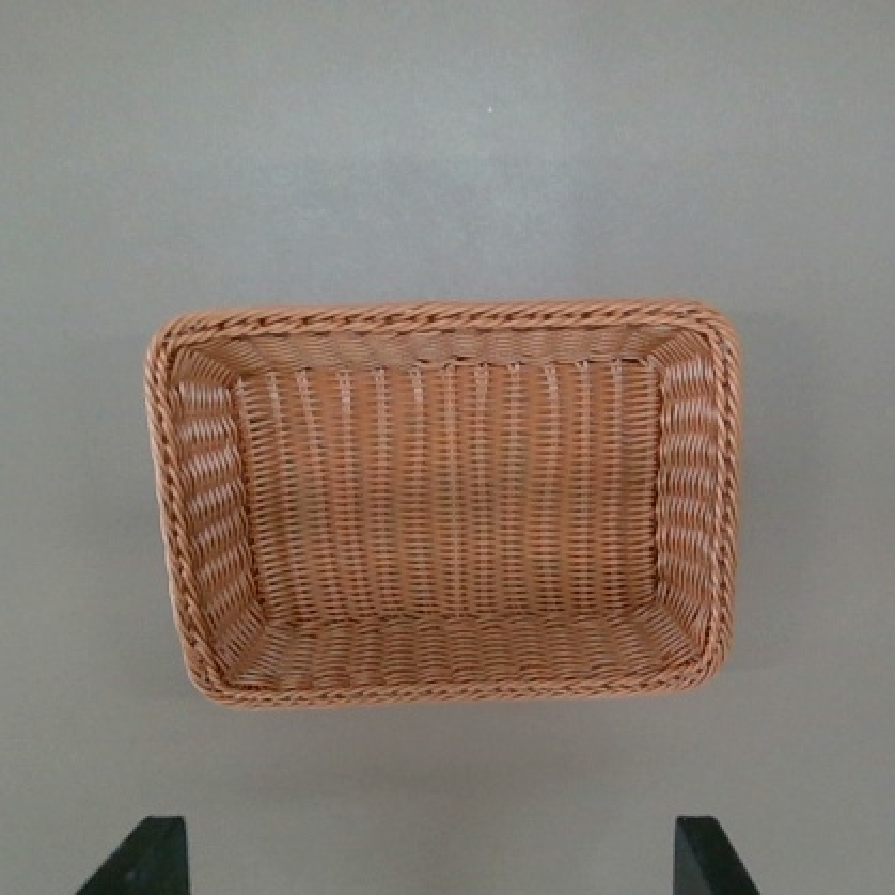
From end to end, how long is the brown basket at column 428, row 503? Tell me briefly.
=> The longest side of the brown basket at column 428, row 503 is approximately 34.0 centimetres.
